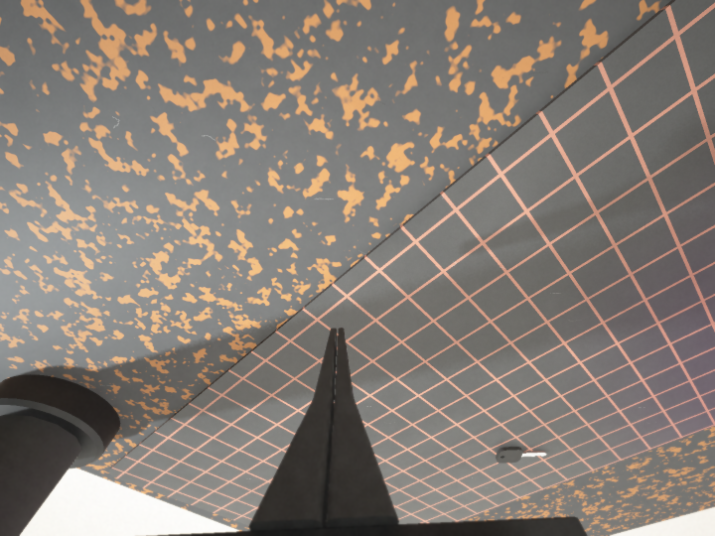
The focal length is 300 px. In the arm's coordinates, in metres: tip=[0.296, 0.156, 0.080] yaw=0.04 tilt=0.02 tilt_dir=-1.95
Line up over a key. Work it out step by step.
Key: at (514, 454)
Where the gripper would land: (340, 285)
Offset right in the image ≈ 0.148 m
Offset up in the image ≈ -0.192 m
Image right, in the arm's axes = (cos(yaw), sin(yaw)) = (cos(0.04), sin(0.04)) = (0.999, 0.040)
Image up, in the arm's axes = (-sin(yaw), cos(yaw)) = (-0.040, 0.999)
Move = offset right × image right + offset up × image up = 0.148 × (0.999, 0.040) + (-0.192) × (-0.040, 0.999) = (0.156, -0.186) m
Goal = tip + move = (0.296, 0.156) + (0.156, -0.186) = (0.452, -0.030) m
Length of the move = √(0.156² + (-0.186)²) = 0.243 m
Lined up before the move (within 0.02 m)? 0.243 ≥ 0.02, so no
